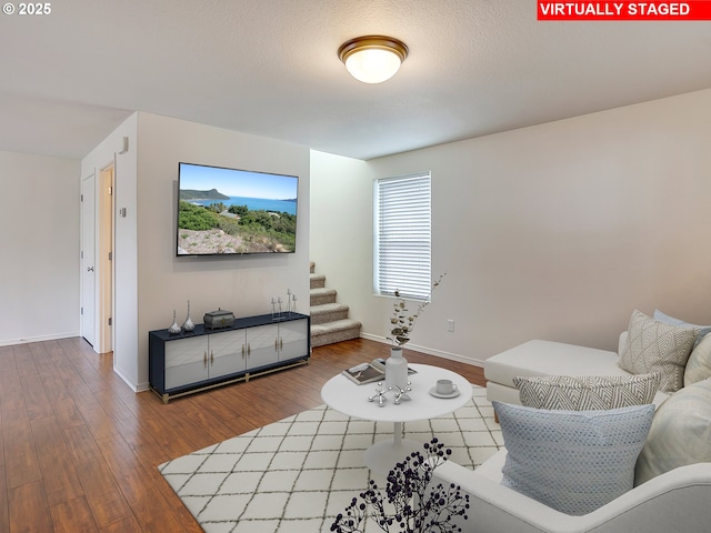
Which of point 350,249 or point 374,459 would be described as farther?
point 350,249

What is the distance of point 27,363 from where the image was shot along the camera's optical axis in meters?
4.30

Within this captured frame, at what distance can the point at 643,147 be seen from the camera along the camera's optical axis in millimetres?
3186

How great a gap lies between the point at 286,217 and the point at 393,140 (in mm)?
1465

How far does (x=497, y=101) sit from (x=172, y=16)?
237 cm

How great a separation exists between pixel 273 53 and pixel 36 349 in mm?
4851

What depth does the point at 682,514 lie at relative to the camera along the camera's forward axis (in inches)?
32.5

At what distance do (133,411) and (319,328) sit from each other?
8.12 feet

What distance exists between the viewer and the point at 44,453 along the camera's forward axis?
251cm

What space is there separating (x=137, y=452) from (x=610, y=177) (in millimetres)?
4160

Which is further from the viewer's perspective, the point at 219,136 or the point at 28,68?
the point at 219,136

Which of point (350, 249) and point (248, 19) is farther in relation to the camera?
point (350, 249)

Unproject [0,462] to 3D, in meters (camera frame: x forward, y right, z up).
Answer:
(2.40, -2.16, -1.19)

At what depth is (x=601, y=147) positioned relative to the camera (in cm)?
340

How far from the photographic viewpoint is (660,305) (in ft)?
10.3

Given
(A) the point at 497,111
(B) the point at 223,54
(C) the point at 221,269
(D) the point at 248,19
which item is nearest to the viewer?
(D) the point at 248,19

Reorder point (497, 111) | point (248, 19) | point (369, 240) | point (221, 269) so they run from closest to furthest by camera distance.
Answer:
point (248, 19) < point (497, 111) < point (221, 269) < point (369, 240)

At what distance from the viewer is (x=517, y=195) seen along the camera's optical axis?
3.95 meters

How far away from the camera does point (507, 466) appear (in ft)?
3.92

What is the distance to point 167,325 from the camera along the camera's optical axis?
3.67 metres

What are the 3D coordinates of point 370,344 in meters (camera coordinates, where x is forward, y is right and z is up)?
(5.21, 0.20, -1.04)

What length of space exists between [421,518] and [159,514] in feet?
5.49

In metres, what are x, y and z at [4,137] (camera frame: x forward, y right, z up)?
(4.31, -3.83, 1.42)
